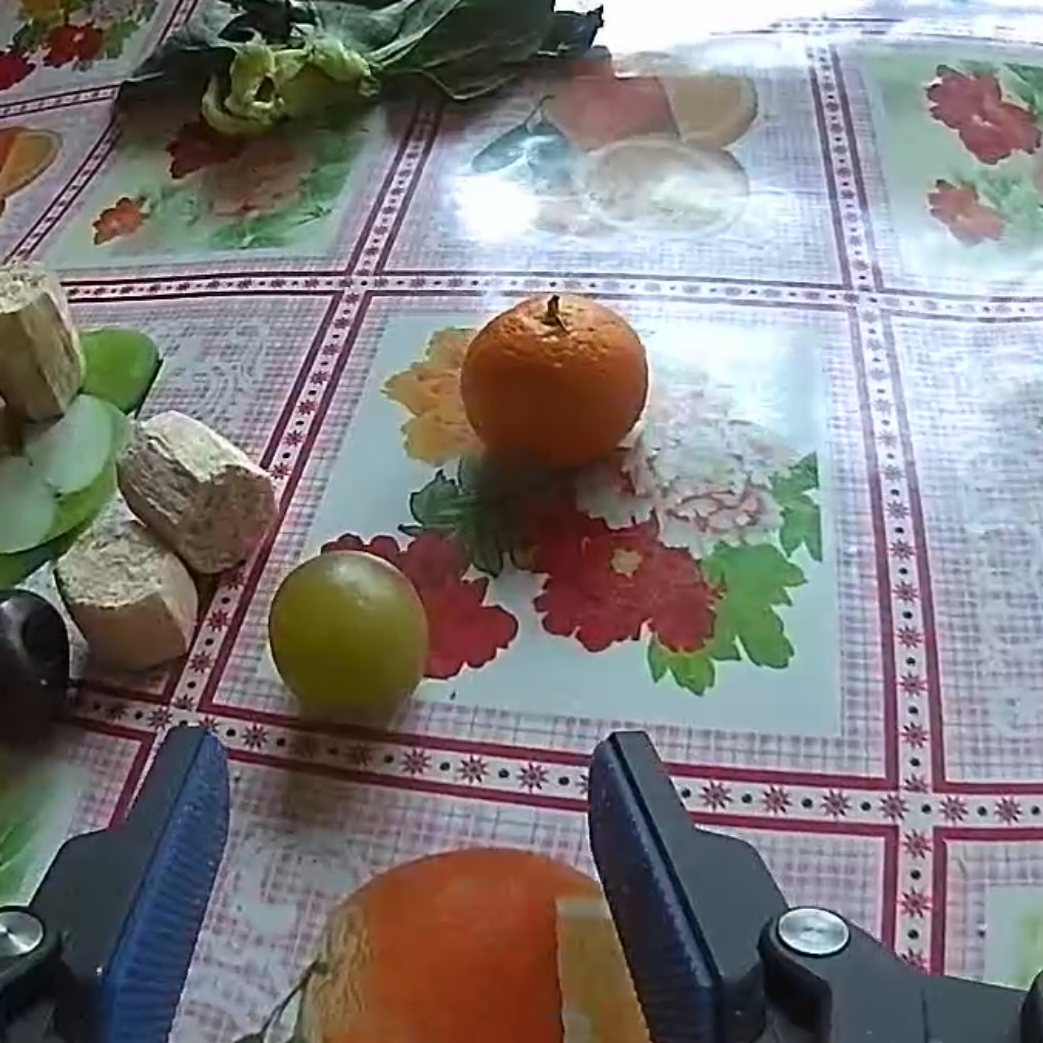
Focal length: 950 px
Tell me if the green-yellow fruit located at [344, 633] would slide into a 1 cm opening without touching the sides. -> no
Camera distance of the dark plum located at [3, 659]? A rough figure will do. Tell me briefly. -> I'd estimate 16 cm.
